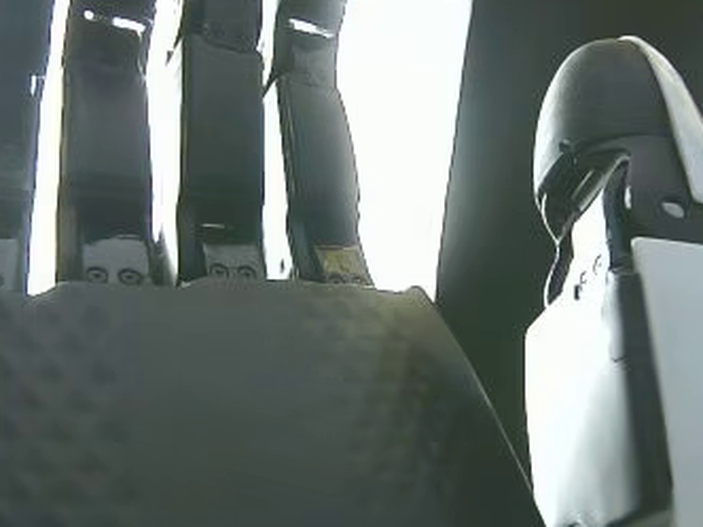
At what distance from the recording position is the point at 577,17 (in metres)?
0.595

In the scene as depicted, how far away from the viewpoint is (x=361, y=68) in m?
0.528

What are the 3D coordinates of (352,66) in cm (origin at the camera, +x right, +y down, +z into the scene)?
(0.1, -15.5, 52.2)

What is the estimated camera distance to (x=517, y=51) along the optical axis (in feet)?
1.969

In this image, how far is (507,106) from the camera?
0.610 m

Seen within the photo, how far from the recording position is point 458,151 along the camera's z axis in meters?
0.618

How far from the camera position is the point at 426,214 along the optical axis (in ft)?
2.033

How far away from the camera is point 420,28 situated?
558 millimetres

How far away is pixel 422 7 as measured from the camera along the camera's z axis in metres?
0.554

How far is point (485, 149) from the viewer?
619 mm
